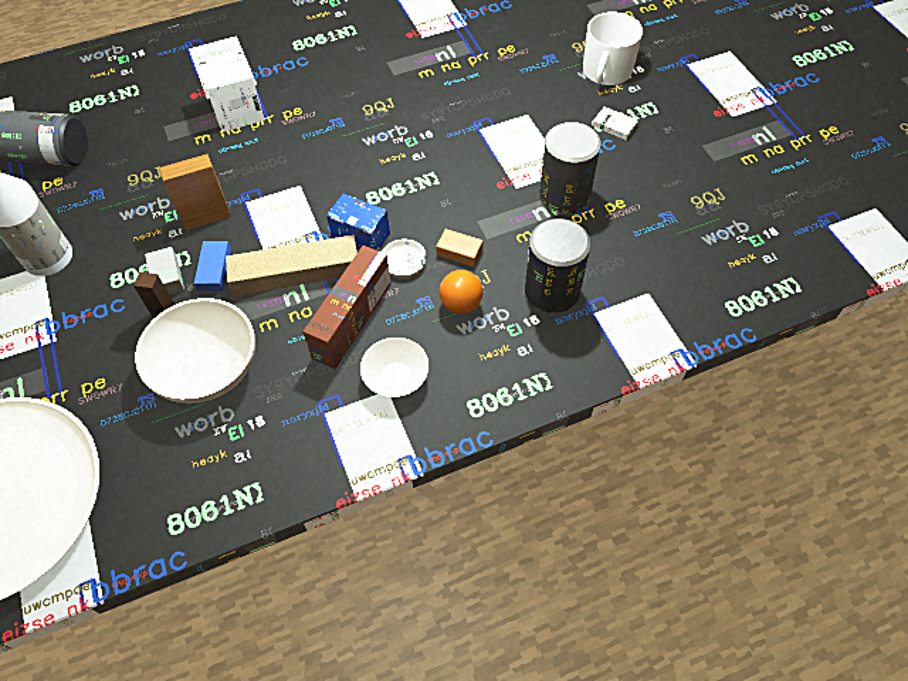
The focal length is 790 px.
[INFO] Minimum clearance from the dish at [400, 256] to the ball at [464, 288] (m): 0.048 metres
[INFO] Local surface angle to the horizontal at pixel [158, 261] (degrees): 0°
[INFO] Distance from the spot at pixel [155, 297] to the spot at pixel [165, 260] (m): 0.089 metres
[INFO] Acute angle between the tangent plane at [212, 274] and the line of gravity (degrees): 89°
